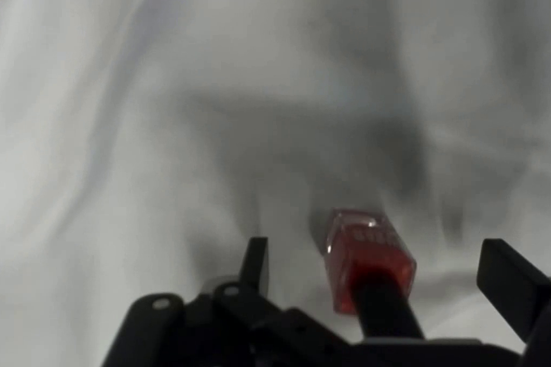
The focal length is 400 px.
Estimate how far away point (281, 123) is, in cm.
16.2
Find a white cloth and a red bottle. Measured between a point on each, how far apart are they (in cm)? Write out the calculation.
White cloth: pixel (172, 123), depth ≈ 16.0 cm
Red bottle: pixel (366, 249), depth ≈ 14.4 cm
Gap across the image ≈ 9.1 cm
Depth gap = 16.0 − 14.4 = 1.6 cm
Distance = √(gap across the image² + depth gap²) = √(9.1² + 1.6²) = 9.2 cm
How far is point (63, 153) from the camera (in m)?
0.16
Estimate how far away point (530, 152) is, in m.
0.17
